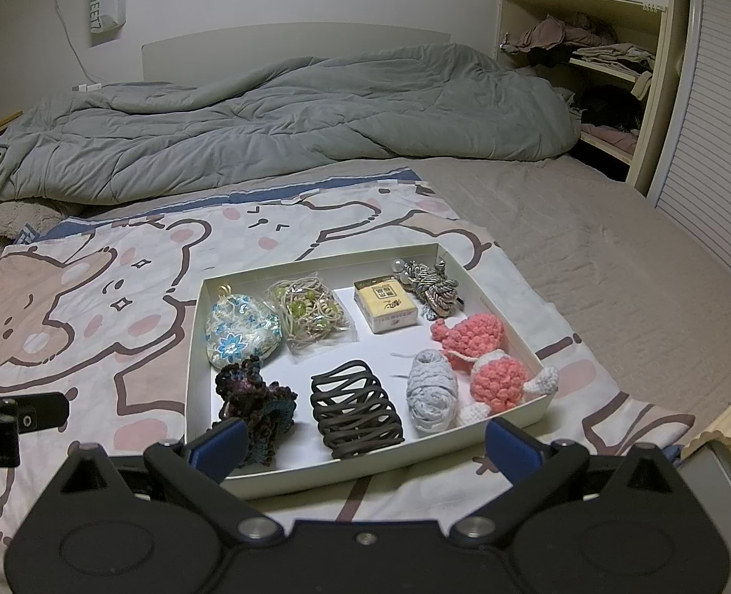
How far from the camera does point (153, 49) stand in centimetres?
94.4

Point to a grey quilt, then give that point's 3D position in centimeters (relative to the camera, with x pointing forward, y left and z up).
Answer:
(287, 118), at (87.2, 20.0, 46.6)

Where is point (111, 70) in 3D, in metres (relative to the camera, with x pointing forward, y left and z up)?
(0.922, 0.917, 0.852)

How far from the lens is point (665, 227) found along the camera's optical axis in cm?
72.1

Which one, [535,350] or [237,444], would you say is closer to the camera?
[237,444]

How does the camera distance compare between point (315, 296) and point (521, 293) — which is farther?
point (521, 293)

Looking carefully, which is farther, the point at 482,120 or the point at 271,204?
the point at 482,120

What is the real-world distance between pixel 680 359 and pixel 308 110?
0.96 metres

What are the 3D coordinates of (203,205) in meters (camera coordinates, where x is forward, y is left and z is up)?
(0.690, 0.327, 0.191)

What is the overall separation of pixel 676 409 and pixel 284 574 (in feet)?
1.63

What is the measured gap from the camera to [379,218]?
0.64 m

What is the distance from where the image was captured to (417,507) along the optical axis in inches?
9.97

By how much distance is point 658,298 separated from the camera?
0.51 metres

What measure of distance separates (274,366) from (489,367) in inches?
8.58

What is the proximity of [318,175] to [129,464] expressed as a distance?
32.66 inches

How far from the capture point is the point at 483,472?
0.892 feet

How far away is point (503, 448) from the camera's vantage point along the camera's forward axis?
106mm

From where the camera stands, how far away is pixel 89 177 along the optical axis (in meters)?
0.67
